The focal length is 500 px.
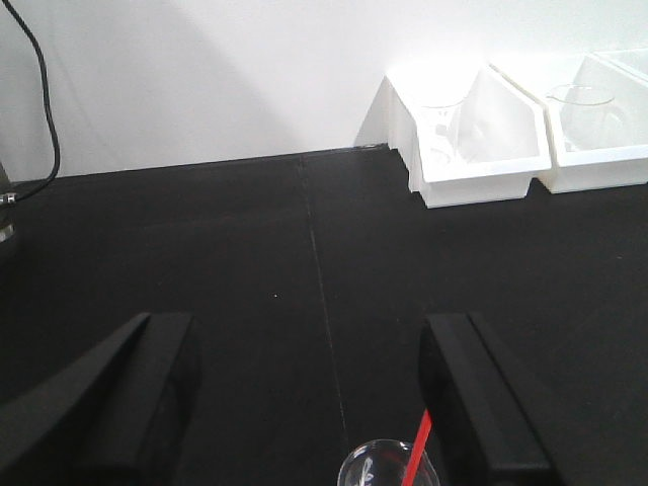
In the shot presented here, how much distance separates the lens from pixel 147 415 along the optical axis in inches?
3.14

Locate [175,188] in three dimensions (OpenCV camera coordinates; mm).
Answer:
(-205, -47, 746)

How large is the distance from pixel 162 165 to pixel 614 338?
0.653 meters

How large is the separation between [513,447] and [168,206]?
2.219ft

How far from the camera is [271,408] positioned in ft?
1.380

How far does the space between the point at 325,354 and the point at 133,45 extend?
1.685 ft

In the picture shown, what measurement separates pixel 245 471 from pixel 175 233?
1.131 ft

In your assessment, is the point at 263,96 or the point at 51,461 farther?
the point at 263,96

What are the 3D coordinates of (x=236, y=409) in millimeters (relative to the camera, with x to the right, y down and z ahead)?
(-65, 160, 423)

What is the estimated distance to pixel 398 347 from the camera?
0.463 meters

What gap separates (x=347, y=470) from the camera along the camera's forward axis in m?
0.303

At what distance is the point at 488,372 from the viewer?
0.091 m

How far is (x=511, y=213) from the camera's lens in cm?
62.5

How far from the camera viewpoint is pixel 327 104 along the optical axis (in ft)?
2.558

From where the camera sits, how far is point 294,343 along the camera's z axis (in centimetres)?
47.7

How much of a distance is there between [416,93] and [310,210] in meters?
0.258

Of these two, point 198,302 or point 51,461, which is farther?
point 198,302

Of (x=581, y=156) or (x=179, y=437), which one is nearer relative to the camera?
(x=179, y=437)

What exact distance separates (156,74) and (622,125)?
25.58 inches

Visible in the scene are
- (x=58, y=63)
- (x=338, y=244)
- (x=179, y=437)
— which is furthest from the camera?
(x=58, y=63)

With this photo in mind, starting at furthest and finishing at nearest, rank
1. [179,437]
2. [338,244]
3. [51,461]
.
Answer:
[338,244] > [179,437] > [51,461]

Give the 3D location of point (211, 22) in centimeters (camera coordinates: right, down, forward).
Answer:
(-14.2, -27.4, 69.7)

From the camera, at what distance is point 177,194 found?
731 mm
